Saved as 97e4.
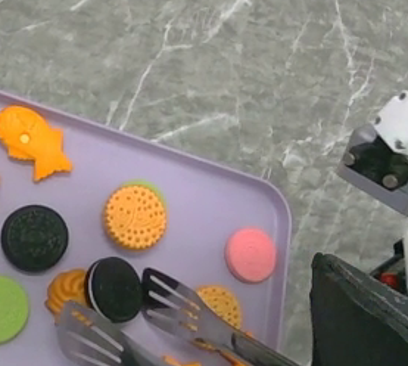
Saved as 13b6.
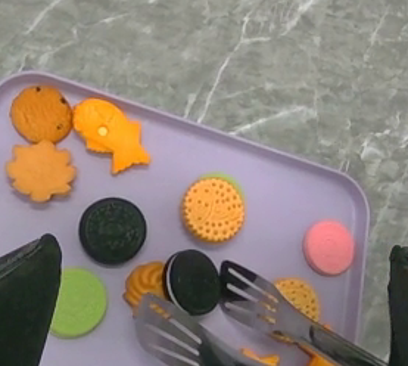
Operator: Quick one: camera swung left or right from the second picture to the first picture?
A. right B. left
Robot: A
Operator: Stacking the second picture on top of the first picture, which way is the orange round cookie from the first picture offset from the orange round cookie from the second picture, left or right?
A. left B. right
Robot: A
